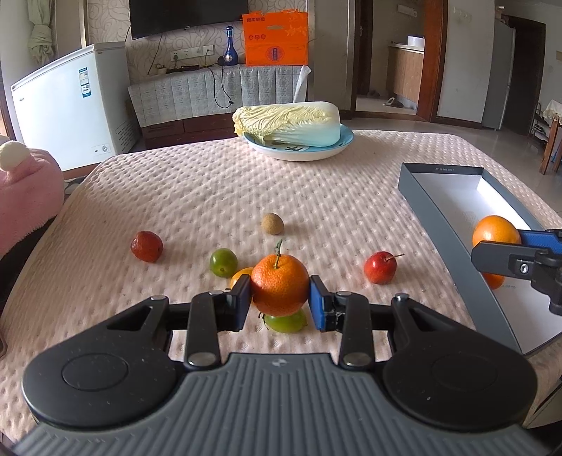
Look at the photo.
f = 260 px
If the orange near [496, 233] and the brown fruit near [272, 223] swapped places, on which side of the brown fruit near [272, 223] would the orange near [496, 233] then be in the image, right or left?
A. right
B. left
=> B. left
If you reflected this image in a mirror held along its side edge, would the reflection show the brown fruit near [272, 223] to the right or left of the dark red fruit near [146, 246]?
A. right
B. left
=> B. left
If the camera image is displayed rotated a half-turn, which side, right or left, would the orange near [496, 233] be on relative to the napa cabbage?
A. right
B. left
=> B. left
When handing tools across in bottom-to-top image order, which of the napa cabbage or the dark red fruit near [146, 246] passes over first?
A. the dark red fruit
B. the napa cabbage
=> A. the dark red fruit
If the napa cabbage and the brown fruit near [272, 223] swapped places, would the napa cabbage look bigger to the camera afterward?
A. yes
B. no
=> A. yes
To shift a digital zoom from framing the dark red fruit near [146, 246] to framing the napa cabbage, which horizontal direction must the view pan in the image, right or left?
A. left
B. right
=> B. right
